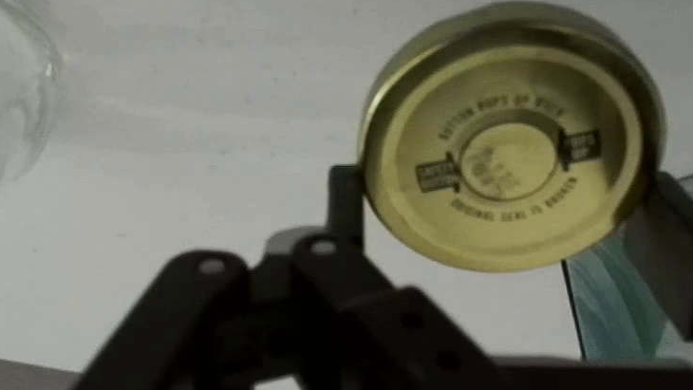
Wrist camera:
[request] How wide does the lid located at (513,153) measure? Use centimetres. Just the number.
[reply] 6.7
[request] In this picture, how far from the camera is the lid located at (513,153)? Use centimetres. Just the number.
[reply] 15.9
